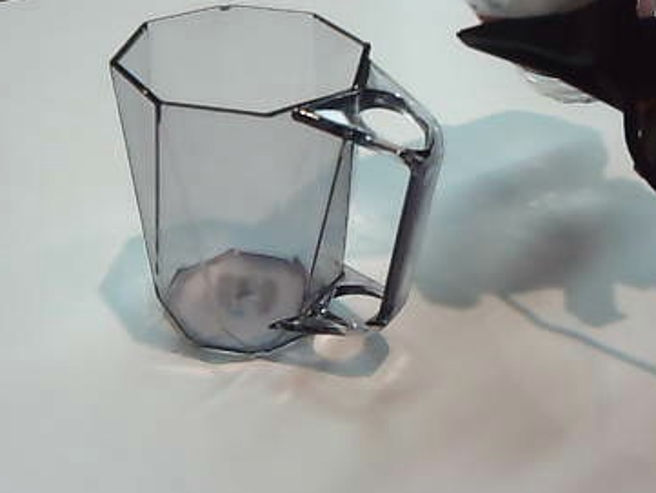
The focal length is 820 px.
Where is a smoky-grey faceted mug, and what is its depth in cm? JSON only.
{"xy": [242, 186], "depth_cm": 25.0}
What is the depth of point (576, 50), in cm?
28.6
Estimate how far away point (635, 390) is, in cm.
28.6
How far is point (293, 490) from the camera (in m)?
0.251
